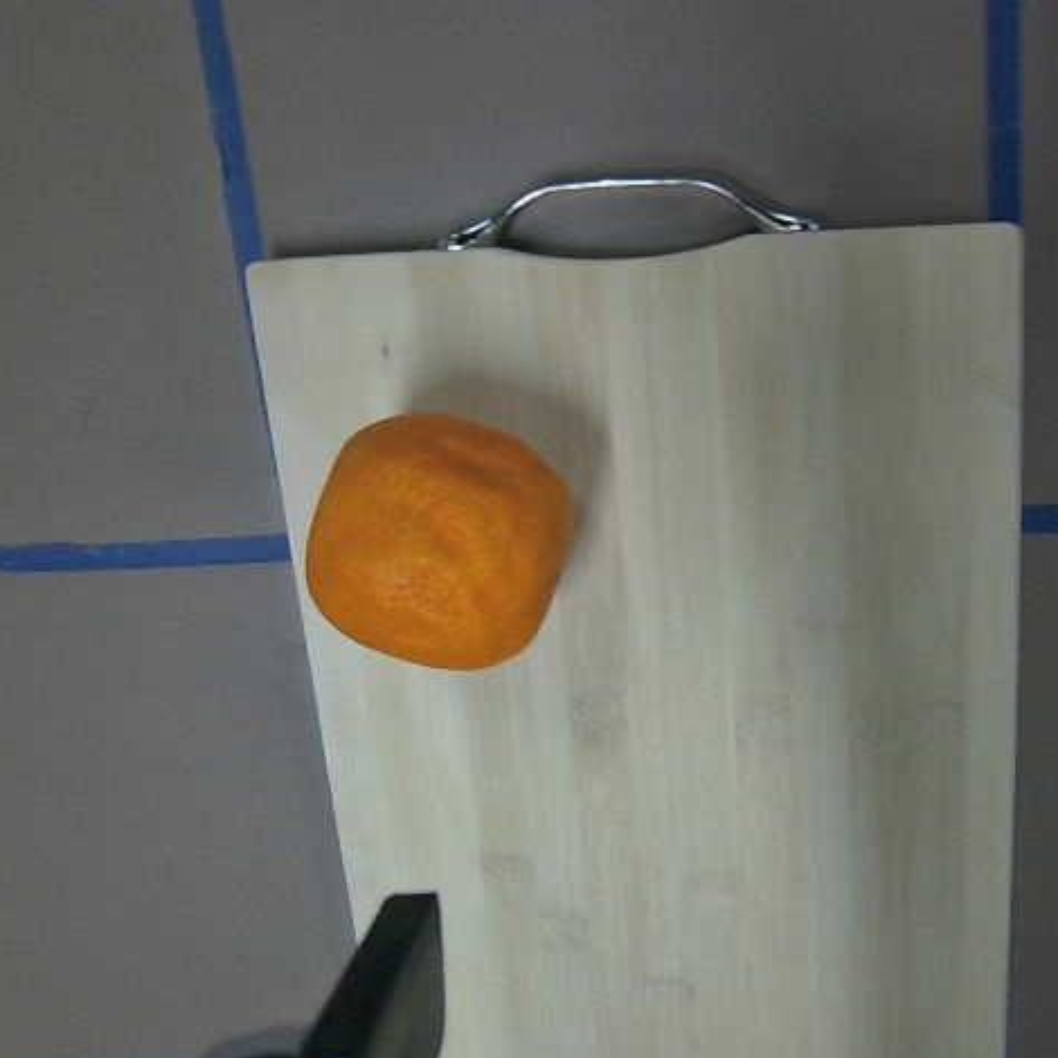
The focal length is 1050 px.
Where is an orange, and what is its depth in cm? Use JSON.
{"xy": [442, 530], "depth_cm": 28.4}
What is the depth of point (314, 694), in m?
0.387
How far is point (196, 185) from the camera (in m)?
0.338
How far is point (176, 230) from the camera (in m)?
0.343
